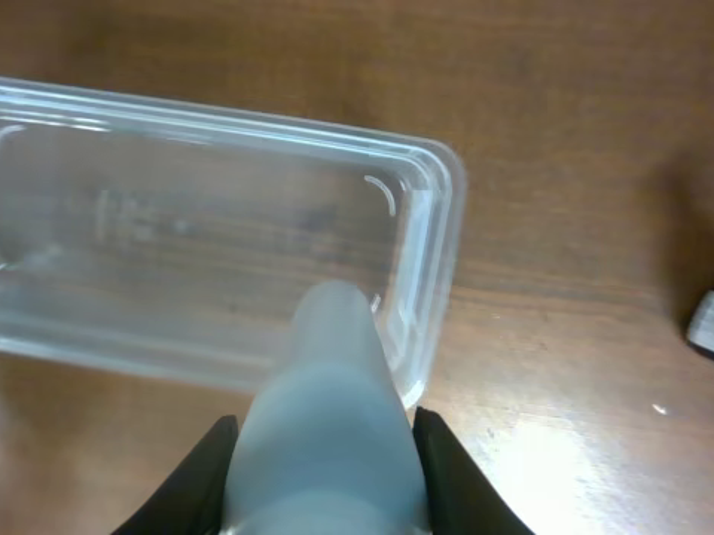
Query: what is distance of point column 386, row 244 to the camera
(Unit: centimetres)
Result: roughly 32.9 centimetres
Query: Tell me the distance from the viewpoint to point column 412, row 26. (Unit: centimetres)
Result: roughly 30.8 centimetres
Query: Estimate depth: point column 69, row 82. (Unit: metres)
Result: roughly 0.305 metres
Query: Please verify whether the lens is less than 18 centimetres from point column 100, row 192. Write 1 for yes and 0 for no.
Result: 0
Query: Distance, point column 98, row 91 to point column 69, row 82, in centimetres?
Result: roughly 2.2 centimetres
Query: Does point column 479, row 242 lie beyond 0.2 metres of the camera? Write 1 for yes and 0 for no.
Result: 1
